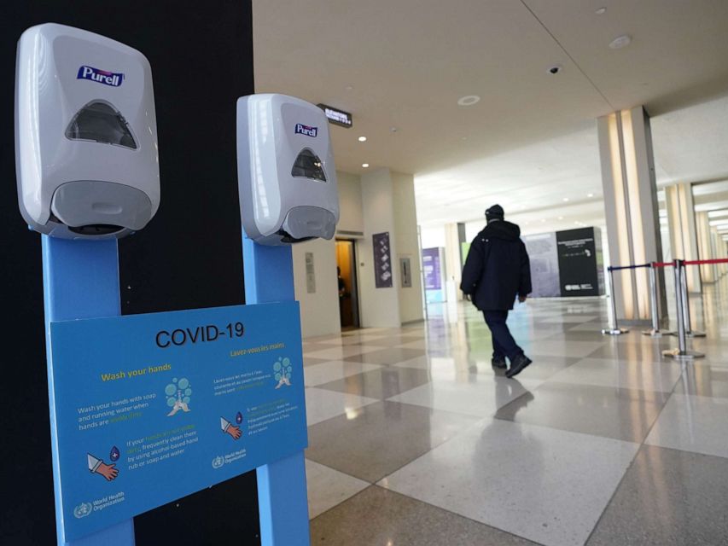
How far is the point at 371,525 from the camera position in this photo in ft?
5.59

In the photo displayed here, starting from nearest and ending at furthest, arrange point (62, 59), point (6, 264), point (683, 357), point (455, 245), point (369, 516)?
1. point (62, 59)
2. point (6, 264)
3. point (369, 516)
4. point (683, 357)
5. point (455, 245)

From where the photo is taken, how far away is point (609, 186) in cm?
781

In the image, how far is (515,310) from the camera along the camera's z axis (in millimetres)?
12016

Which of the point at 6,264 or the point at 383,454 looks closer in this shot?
the point at 6,264

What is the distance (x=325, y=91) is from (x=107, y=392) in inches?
225

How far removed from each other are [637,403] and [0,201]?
3.69 metres

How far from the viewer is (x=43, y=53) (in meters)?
0.65

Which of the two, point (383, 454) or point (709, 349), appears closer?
point (383, 454)

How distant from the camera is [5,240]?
95 cm

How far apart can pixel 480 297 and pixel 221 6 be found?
3.53 meters

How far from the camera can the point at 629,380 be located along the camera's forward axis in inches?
148

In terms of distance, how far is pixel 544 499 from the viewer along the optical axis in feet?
6.02

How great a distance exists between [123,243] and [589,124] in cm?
888

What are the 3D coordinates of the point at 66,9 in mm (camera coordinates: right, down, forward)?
(-771, -681, 1061)

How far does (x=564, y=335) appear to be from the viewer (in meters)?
6.70

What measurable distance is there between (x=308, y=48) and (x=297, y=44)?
0.14 meters

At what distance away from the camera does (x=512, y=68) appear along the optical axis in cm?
553

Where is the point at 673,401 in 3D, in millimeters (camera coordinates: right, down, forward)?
(2203, 916, 3091)

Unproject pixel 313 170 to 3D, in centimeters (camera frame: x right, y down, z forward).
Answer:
(-12, -24, 99)

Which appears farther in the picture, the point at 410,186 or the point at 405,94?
the point at 410,186

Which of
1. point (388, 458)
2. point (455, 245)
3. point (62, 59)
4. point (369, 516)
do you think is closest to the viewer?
point (62, 59)

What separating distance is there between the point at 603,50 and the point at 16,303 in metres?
6.44
